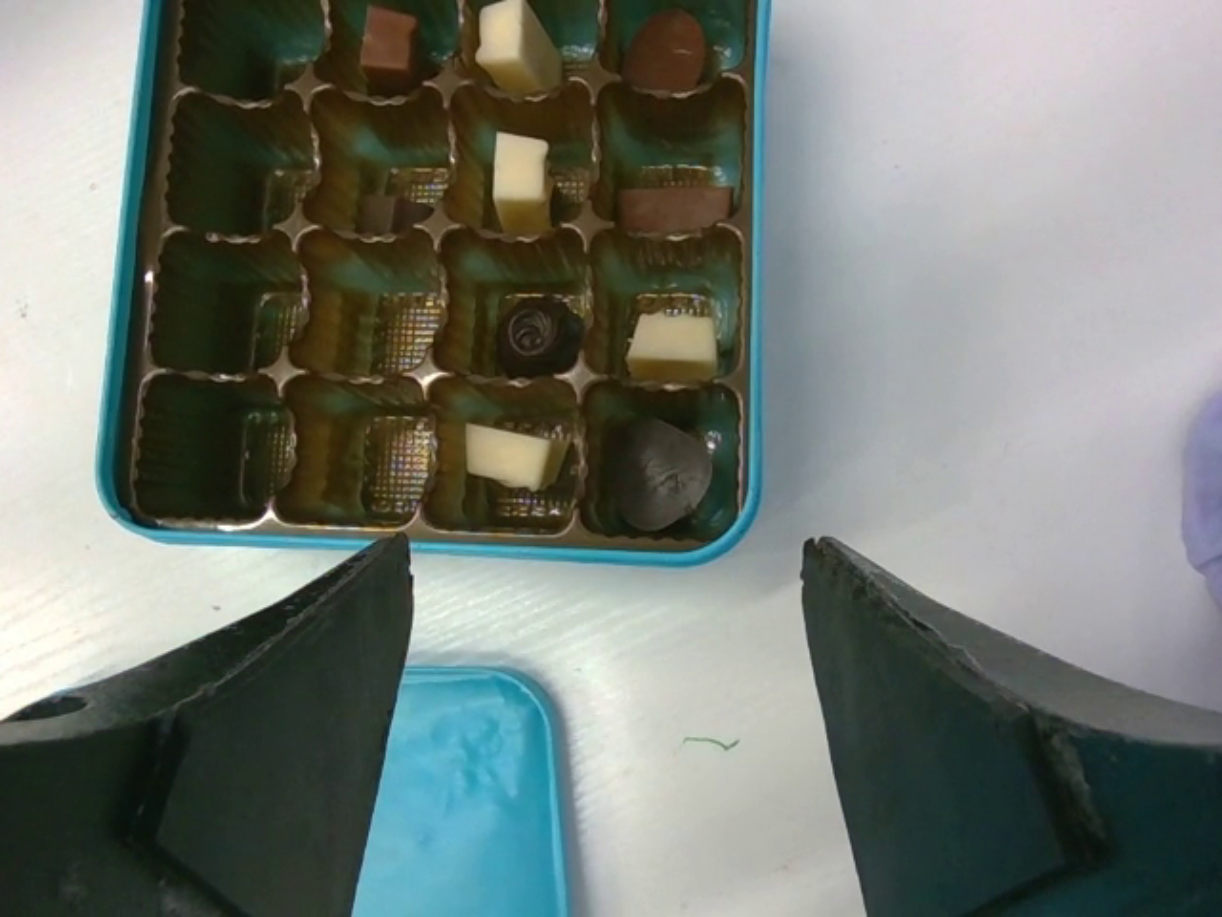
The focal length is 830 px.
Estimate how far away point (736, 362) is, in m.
0.21
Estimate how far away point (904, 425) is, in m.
0.26
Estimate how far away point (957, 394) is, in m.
0.26
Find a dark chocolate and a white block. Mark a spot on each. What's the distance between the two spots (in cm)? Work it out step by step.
Dark chocolate: pixel (659, 459), depth ≈ 24.4 cm
White block: pixel (518, 56), depth ≈ 24.5 cm
Gap across the image ≈ 12.7 cm
Depth gap = 24.5 - 24.4 = 0.1 cm
Distance = √(gap across the image² + depth gap²) = √(12.7² + 0.1²) = 12.7 cm
